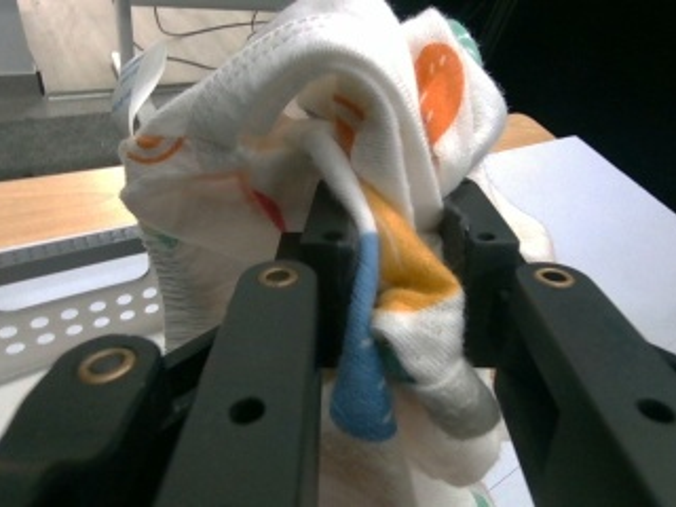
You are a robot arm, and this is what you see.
### How much is the distance from the cloth @ x=377, y=159 to point x=186, y=151?
4.4 centimeters

### Which of point x=286, y=417 or the cloth @ x=377, y=159 is the shorter distance from the camera?
Point x=286, y=417

### Estimate depth: point x=362, y=110.
9.3 centimeters

### Check if point x=186, y=151 is closer to camera than point x=91, y=315. Reply YES or NO.
YES

### how far away is point x=79, y=115 from the camera in this shot
144.5 centimeters

### Depth of point x=406, y=151 from the viewer?
9.4 centimeters

### Tell me the distance between point x=286, y=417 and point x=362, y=110.
6.3 centimeters

### Quick one: depth of point x=254, y=220?
11.1 centimeters

